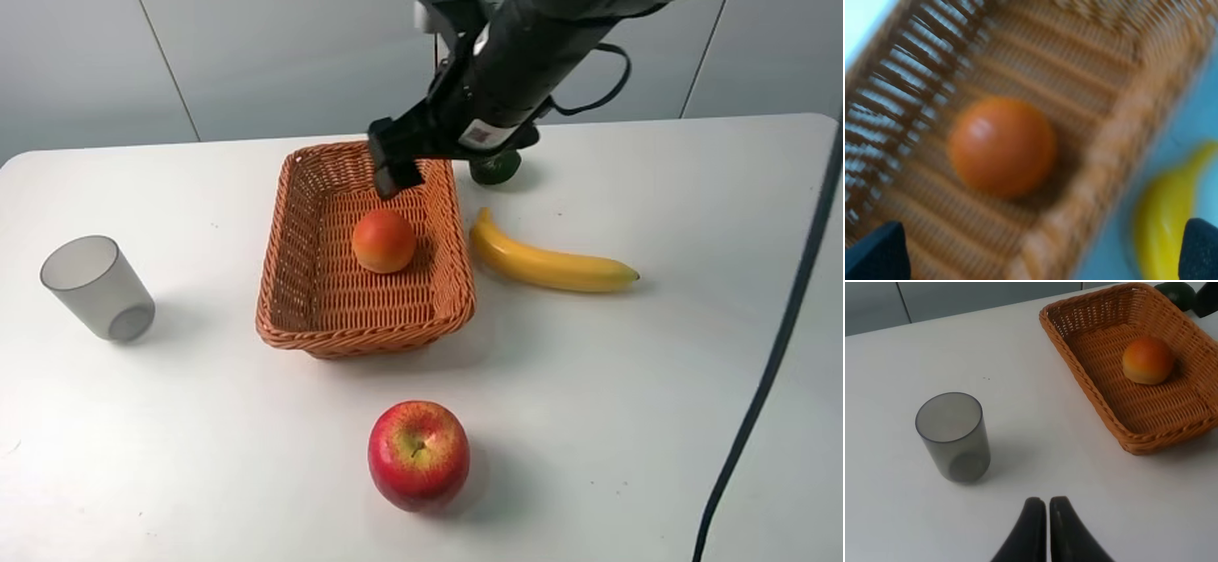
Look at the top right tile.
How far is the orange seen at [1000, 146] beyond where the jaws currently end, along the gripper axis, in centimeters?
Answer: 10.3
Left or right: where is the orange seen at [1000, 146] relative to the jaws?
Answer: left
